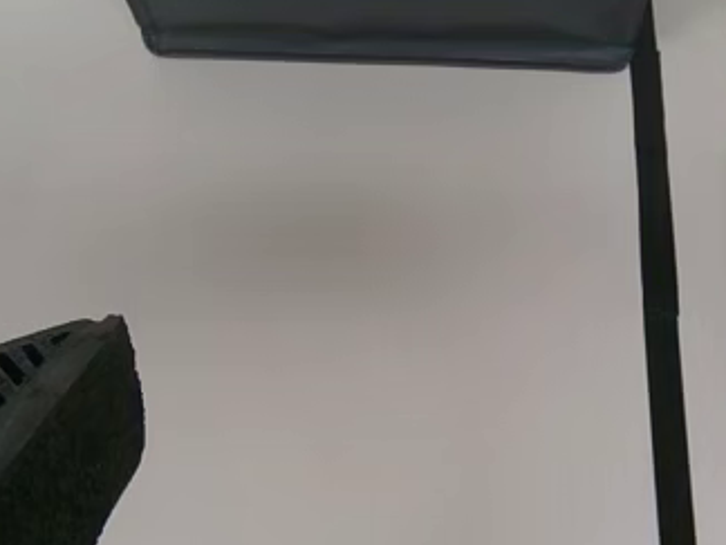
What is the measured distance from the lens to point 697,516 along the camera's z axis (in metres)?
0.41

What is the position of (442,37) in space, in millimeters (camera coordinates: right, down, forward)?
(47, -137, 512)

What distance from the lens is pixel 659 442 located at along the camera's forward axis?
0.42m

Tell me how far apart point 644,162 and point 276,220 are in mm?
211

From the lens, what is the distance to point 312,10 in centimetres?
50.4

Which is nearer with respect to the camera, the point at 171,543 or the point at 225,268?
the point at 171,543

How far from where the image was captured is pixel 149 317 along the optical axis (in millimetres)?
479

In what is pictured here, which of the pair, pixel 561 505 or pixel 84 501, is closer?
pixel 84 501

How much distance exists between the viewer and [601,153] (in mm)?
497

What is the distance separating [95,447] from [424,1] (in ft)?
1.38

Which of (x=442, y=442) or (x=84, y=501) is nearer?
(x=84, y=501)

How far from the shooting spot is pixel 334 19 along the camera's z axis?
0.51m

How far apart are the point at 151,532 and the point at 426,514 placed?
12.9 cm

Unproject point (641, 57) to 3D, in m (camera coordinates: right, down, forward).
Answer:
(0.171, -0.133, 0.524)

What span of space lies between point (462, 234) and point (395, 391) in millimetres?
96

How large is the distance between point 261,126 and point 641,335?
247 mm

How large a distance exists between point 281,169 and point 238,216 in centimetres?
3.7

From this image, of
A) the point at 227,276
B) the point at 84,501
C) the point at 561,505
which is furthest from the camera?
the point at 227,276

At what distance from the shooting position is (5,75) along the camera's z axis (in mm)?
555

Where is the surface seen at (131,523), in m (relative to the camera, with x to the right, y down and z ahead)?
(-0.107, 0.118, 0.433)

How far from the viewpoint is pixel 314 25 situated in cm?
51.7

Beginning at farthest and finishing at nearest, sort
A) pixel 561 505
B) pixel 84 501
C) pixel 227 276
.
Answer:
pixel 227 276 > pixel 561 505 > pixel 84 501

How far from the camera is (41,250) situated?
0.50m
